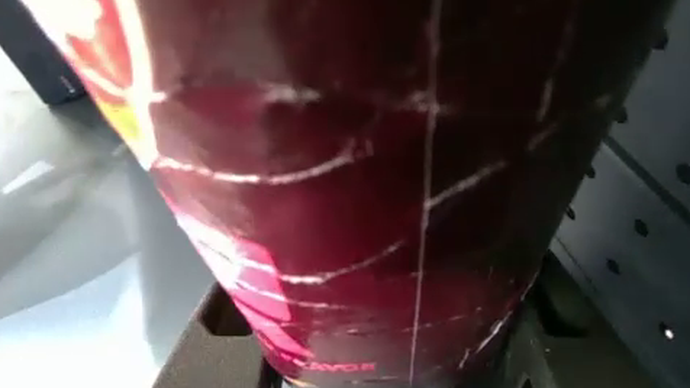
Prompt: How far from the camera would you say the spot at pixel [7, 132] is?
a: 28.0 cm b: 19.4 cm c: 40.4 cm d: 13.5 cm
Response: a

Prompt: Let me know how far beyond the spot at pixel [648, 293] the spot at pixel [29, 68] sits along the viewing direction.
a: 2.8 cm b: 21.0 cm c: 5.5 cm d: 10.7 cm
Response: d

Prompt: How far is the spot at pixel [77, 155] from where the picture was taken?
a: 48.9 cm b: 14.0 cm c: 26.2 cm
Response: c

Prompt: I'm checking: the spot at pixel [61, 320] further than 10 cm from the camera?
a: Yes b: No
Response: a

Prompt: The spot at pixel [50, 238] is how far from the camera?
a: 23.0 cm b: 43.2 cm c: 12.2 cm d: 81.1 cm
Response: a

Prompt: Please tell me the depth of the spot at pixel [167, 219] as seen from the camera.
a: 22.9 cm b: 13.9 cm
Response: a

